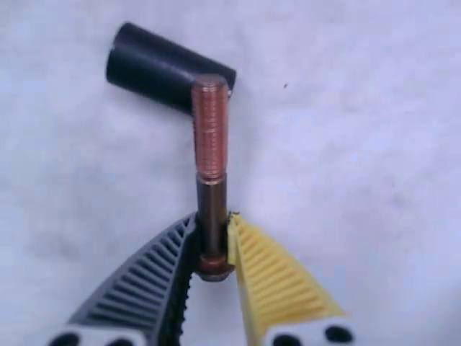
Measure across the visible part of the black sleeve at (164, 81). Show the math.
Real span: about 1.8 cm
Edge pixels: (156, 101), (181, 46)
Span in pixels = sqrt((181 - 156)^2 + (101 - 46)^2) = 60 px
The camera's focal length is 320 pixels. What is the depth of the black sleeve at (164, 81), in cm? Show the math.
Distance = focal length * real span / span in pixels = 320 * 1.8 / 60 = 9.6 cm
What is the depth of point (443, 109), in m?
0.118
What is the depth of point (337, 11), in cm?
10.3
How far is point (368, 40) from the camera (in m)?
0.107
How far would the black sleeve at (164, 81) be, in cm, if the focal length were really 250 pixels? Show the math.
Distance = focal length * real span / span in pixels = 250 * 1.8 / 60 = 7.5 cm
